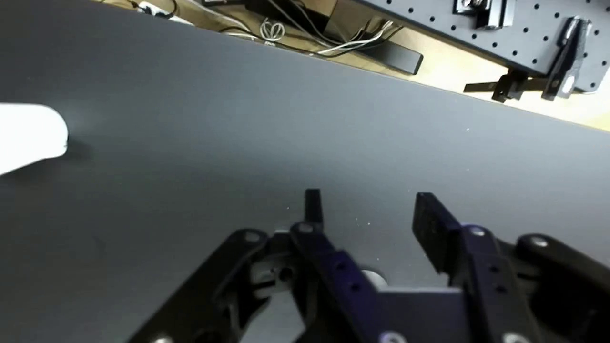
Find the depth of point x=554, y=182.
Options: 0.249 m | 0.510 m | 0.060 m | 0.122 m
0.510 m
does the camera sit more than 0.55 m from point x=306, y=31
Options: Yes | No
Yes
How far does point x=401, y=75 lie from the point of view of this shot?
Options: 1.203 m | 2.028 m
1.203 m
What distance is point x=479, y=307 from the camera at?
Options: 0.081 m | 0.026 m | 0.046 m
0.081 m
From this vantage point, how far off is point x=411, y=167?
Options: 0.282 m | 1.563 m | 0.883 m | 0.499 m
0.499 m
I want to know how far point x=9, y=190 is from point x=306, y=31.
Options: 0.876 m | 1.628 m
0.876 m
